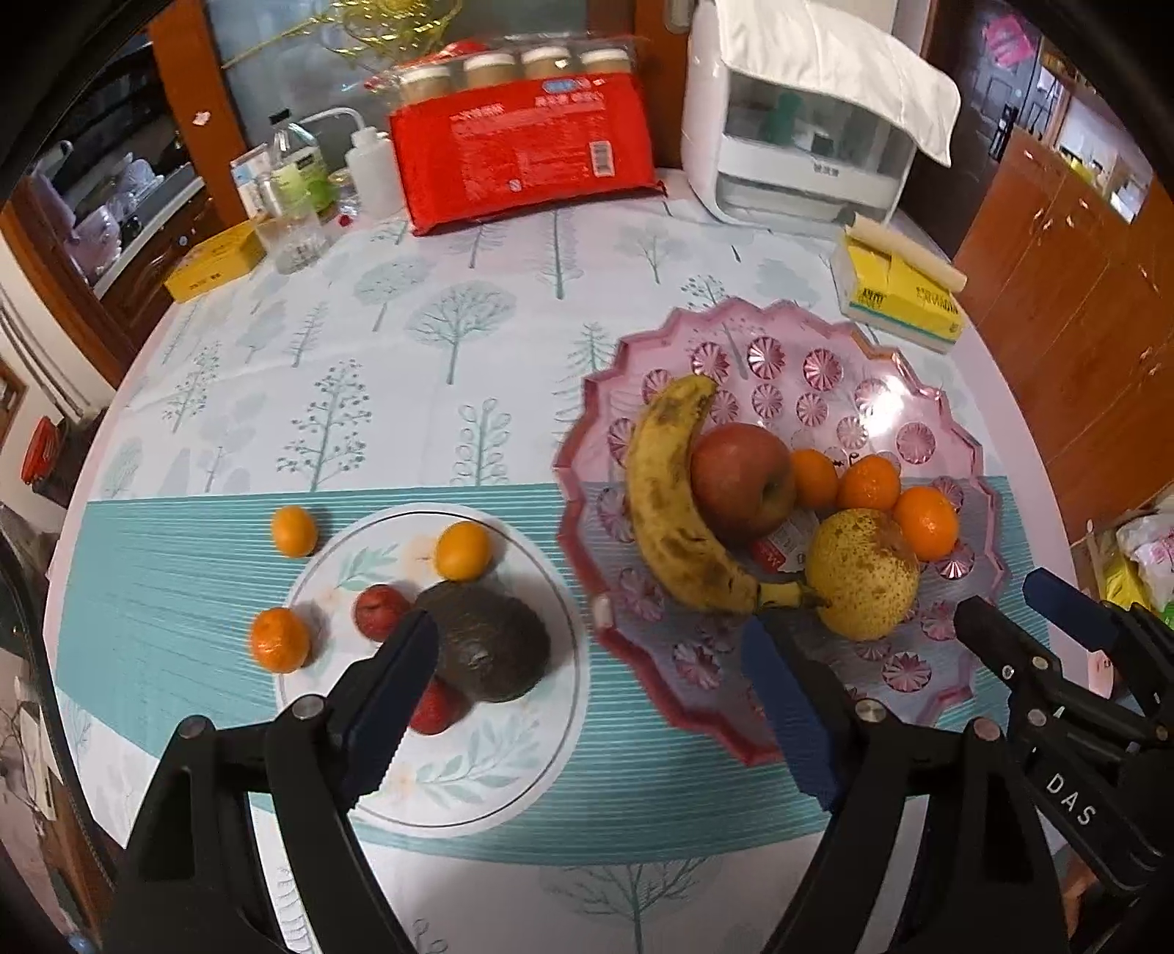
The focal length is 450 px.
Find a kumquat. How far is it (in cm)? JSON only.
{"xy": [461, 550], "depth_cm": 23.7}
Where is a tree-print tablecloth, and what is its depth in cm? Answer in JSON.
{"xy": [412, 352], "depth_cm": 34.0}
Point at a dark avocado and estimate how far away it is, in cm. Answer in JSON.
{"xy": [488, 641], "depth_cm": 19.3}
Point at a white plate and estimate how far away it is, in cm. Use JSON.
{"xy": [470, 770], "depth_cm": 20.7}
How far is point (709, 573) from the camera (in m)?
0.201
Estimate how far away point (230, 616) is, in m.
0.241
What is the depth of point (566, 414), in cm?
30.8
